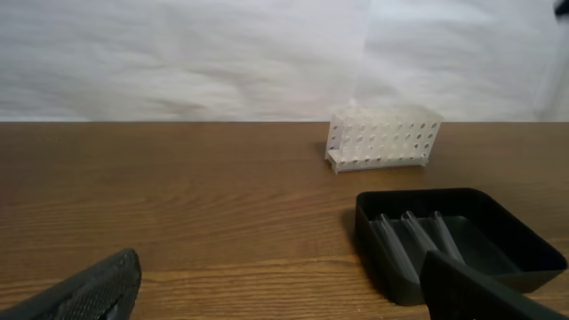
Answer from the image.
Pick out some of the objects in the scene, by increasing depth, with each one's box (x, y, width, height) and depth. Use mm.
1. clear plastic tube: [374, 214, 46, 70]; 320 mm
2. clear plastic tube: [431, 211, 34, 52]; 337 mm
3. clear plastic tube: [401, 211, 37, 45]; 350 mm
4. black plastic tray: [355, 188, 212, 118]; 359 mm
5. white test tube rack: [325, 106, 118, 67]; 464 mm

